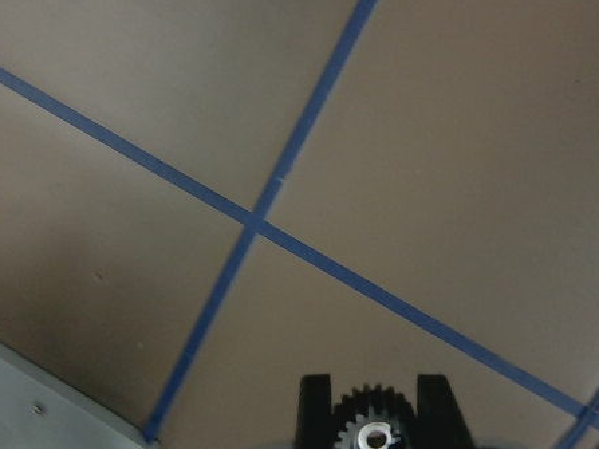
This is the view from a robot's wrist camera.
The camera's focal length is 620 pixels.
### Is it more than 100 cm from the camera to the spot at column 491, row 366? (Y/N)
N

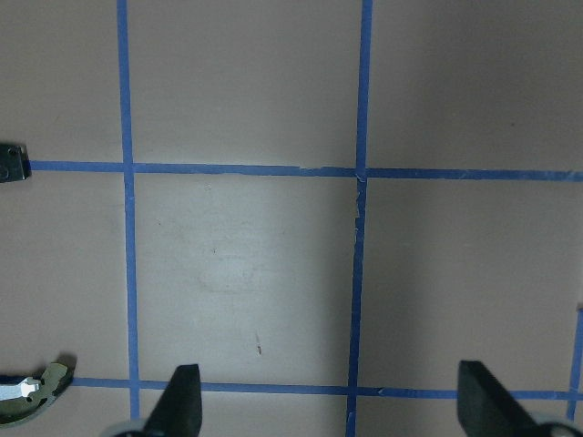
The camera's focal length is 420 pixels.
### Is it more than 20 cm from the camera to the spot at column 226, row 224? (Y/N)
Y

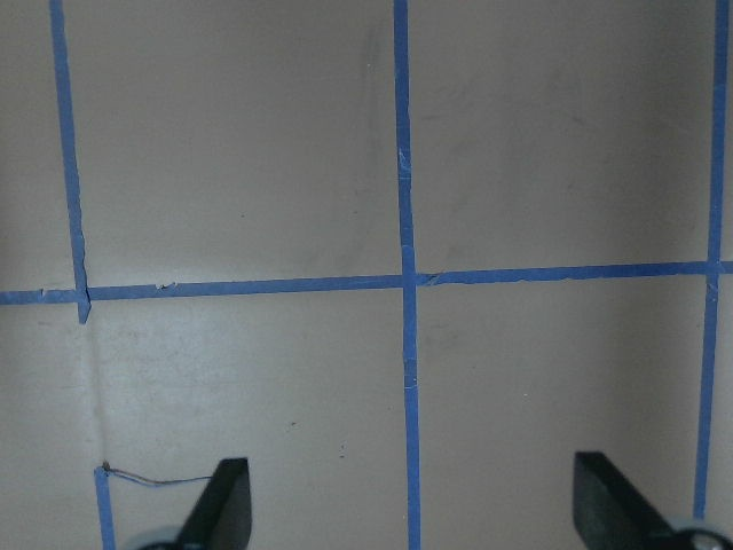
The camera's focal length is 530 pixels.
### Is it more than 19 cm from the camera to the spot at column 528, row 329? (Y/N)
Y

